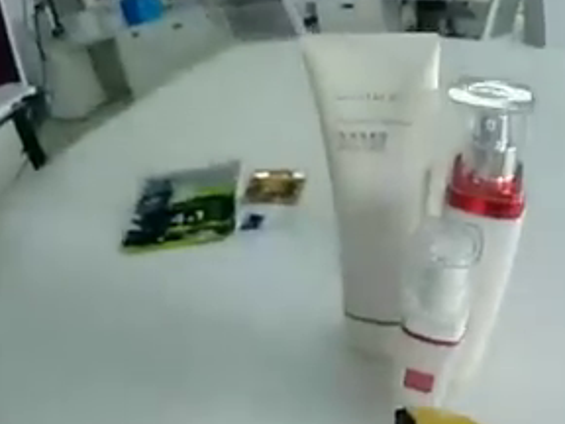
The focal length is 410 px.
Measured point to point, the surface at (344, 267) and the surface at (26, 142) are 0.784m apart.
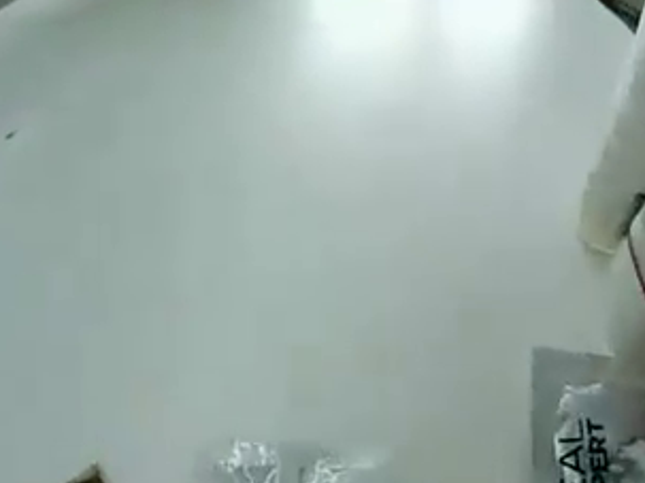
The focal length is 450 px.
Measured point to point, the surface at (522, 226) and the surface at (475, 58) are 0.180m apart.
